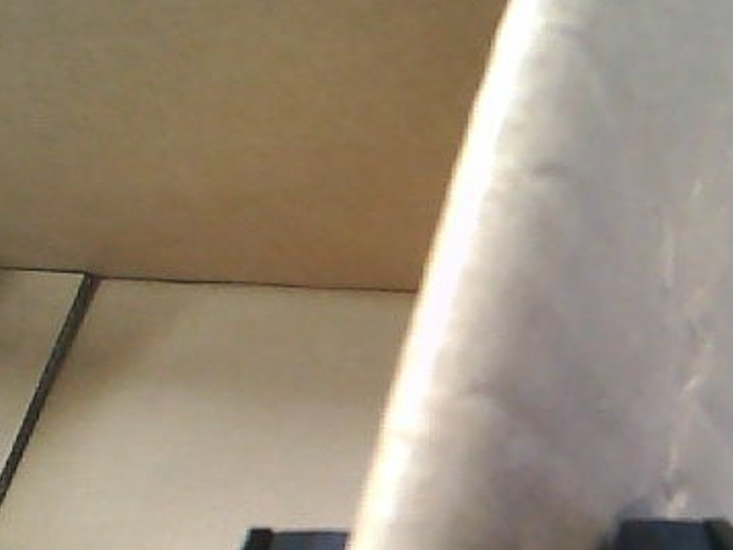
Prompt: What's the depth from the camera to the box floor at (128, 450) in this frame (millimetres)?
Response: About 392 mm.

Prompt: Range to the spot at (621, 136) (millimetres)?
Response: About 104 mm.

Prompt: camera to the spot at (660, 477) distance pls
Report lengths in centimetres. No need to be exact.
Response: About 12 cm.

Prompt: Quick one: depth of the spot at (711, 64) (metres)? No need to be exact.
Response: About 0.13 m.

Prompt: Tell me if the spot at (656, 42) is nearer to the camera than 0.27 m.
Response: Yes.

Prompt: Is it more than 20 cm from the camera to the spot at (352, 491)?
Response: Yes.

